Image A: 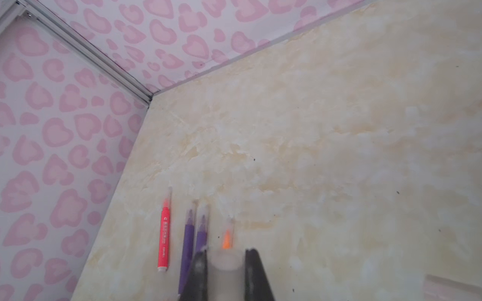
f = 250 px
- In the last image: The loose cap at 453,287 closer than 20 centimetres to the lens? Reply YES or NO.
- NO
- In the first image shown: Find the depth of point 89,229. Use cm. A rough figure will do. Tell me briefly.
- Point 89,229 has a depth from the camera of 68 centimetres.
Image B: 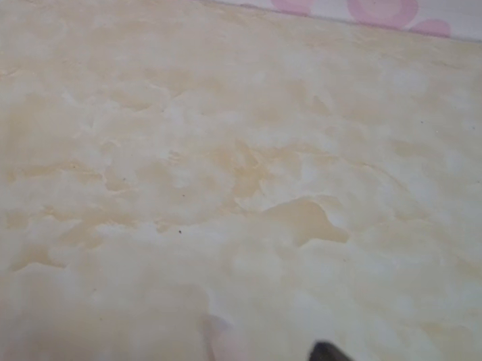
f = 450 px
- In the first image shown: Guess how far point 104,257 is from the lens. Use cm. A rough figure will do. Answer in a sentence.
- The estimated depth of point 104,257 from the camera is 55 centimetres.
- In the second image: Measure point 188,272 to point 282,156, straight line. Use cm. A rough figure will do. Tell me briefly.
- Between point 188,272 and point 282,156, the distance is 10 centimetres.
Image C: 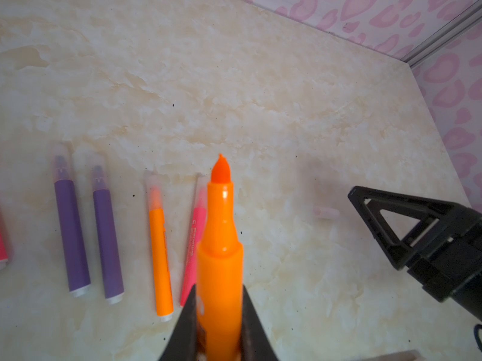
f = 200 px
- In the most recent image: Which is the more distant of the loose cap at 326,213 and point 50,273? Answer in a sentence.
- For the loose cap at 326,213 versus point 50,273, the deeper object is the loose cap at 326,213.
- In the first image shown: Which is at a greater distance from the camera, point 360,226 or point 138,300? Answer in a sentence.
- Of the two, point 360,226 and point 138,300, the farther is point 138,300.
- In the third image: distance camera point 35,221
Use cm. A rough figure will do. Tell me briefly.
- The camera is separated from point 35,221 by 16 centimetres.
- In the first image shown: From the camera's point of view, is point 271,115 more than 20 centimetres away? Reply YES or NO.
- YES
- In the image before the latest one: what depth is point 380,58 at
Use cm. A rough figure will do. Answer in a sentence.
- Judging by eye, point 380,58 is 41 centimetres from the camera.
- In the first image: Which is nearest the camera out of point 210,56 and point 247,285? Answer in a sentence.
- From the camera's viewpoint, the closer of point 210,56 and point 247,285 is point 247,285.
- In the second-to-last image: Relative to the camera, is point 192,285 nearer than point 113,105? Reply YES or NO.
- YES
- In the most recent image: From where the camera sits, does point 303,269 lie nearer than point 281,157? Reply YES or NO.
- YES
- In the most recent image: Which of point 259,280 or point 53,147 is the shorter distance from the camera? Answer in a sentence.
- Of point 259,280 and point 53,147, the camera is closer to point 53,147.
